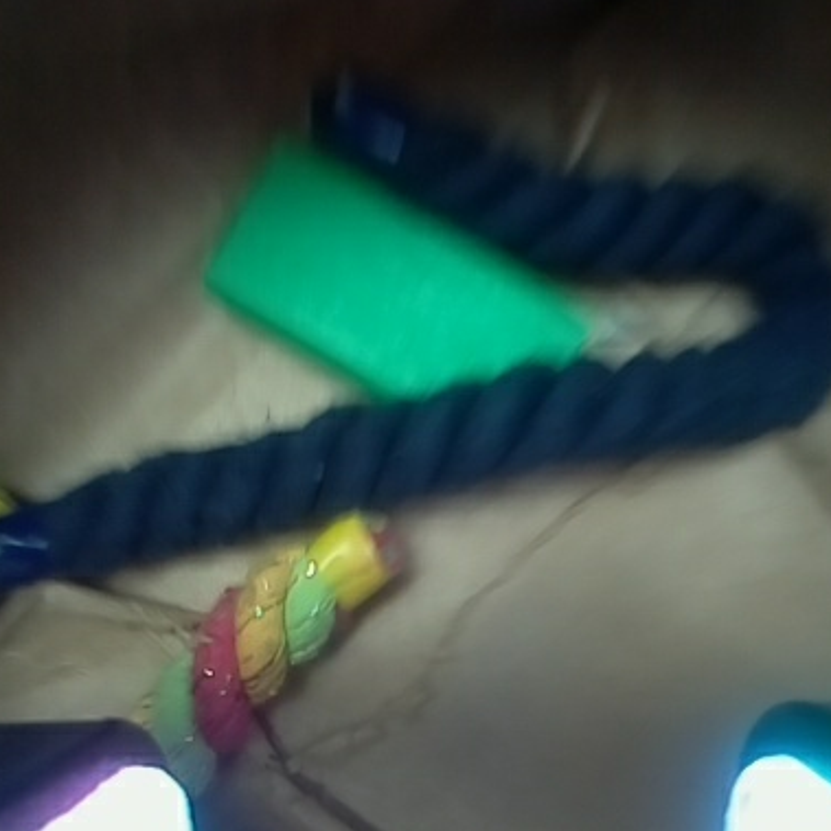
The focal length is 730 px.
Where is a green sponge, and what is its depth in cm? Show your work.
Pixel: (404, 303)
Opposite edges: (354, 377), (442, 223)
Span in pixels = √((442 − 354)² + (377 − 223)²) = 177 px
Real span ≈ 2.9 cm
Depth = focal length × real span ÷ span in pixels = 730 × 2.9 ÷ 177 = 12.0 cm
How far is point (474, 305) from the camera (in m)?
0.118
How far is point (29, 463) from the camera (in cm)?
12.6
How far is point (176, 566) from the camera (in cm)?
12.6
